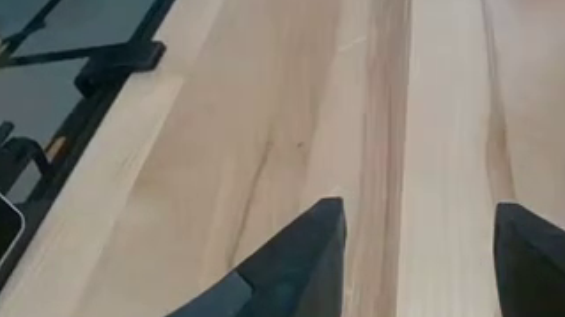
**Question:** Which is further off, the spot at pixel column 181, row 4 or the spot at pixel column 160, row 110?
**Answer:** The spot at pixel column 181, row 4.

**Question:** Which is further off, the spot at pixel column 417, row 307 or the spot at pixel column 170, row 156?
**Answer:** The spot at pixel column 170, row 156.

**Question:** Which is further off, the spot at pixel column 328, row 25 or the spot at pixel column 448, row 227?
**Answer:** The spot at pixel column 328, row 25.

**Question:** Quick one: depth of the spot at pixel column 254, row 9 (centimetres)?
**Answer:** Depth: 39.9 cm.

**Question:** how far apart the spot at pixel column 170, row 156 and the spot at pixel column 254, row 9
Use centimetres.
**Answer:** 13.8 cm

